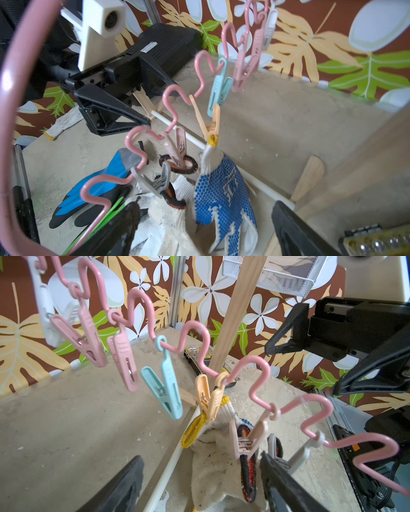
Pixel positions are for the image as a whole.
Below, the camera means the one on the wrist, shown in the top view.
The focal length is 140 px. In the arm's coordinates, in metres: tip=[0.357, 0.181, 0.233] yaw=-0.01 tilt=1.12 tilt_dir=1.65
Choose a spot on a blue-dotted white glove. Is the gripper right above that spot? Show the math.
Blue-dotted white glove: at (222, 193)
Going straight down, the gripper lands at: (221, 226)
Error right in the image ≈ 0.005 m
Error up in the image ≈ 0.033 m
Image right, in the arm's axes = (cos(yaw), sin(yaw)) = (cos(-0.01), sin(-0.01)) = (1.000, -0.010)
Image up, in the arm's axes = (-sin(yaw), cos(yaw)) = (0.010, 1.000)
Move = error right × image right + error up × image up = 0.005 × (1.000, -0.010) + 0.033 × (0.010, 1.000) = (0.005, 0.033) m
Target = tip + move = (0.357, 0.181) + (0.005, 0.033) = (0.362, 0.214) m
Length of the move = √(0.005² + 0.033²) = 0.033 m
Lined up (within 0.02 m)? 0.033 ≥ 0.02, so no
